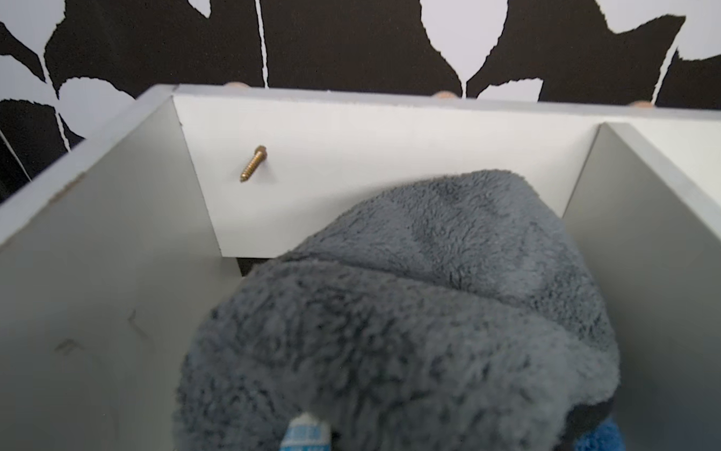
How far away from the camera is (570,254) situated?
4.59 inches

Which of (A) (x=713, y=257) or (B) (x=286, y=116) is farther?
(B) (x=286, y=116)

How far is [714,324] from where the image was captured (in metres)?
0.09

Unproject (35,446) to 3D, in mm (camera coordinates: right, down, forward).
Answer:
(-87, 56, 107)

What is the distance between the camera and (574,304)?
10.6 centimetres

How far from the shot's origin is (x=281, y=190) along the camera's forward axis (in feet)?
0.61

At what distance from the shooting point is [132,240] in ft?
0.47

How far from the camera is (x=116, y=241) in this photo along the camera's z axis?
136 mm

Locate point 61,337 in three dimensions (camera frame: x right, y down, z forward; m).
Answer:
(-0.086, 0.031, 0.115)

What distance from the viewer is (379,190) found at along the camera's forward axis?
179 mm

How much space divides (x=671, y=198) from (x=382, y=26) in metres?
0.30

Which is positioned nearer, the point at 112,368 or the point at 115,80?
the point at 112,368

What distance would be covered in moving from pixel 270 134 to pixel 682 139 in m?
0.18

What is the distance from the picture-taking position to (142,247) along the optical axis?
0.488 feet

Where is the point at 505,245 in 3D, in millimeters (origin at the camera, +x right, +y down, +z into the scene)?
(50, 7, 120)

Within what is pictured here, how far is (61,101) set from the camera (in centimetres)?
41.7

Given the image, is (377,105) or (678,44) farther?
(678,44)

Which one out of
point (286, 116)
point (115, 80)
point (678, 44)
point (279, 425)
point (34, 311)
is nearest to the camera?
point (279, 425)

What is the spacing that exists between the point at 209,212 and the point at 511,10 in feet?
1.00

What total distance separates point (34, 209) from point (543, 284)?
0.488ft

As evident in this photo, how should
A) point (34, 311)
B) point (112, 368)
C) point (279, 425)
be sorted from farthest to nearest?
point (112, 368)
point (34, 311)
point (279, 425)

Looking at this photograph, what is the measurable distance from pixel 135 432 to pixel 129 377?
21 mm

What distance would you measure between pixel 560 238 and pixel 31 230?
15.7cm
